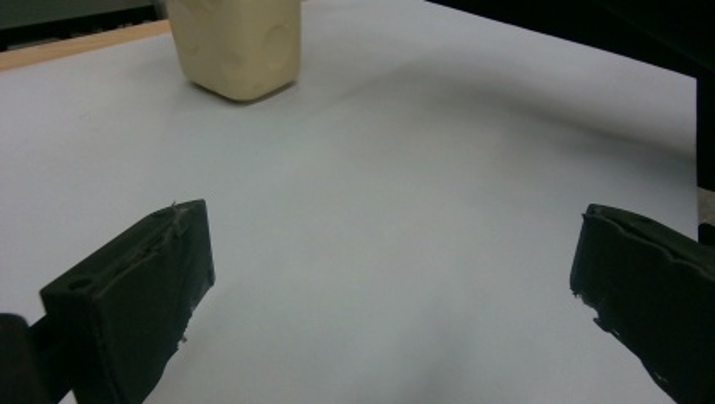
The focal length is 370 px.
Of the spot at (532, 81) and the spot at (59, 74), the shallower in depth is the spot at (59, 74).
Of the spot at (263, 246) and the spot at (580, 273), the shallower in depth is the spot at (580, 273).
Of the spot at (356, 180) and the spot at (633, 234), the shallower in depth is the spot at (633, 234).
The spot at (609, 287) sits 77 millimetres from the camera.
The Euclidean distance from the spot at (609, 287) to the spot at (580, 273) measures 7 millimetres.
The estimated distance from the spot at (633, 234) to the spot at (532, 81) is 374 millimetres.
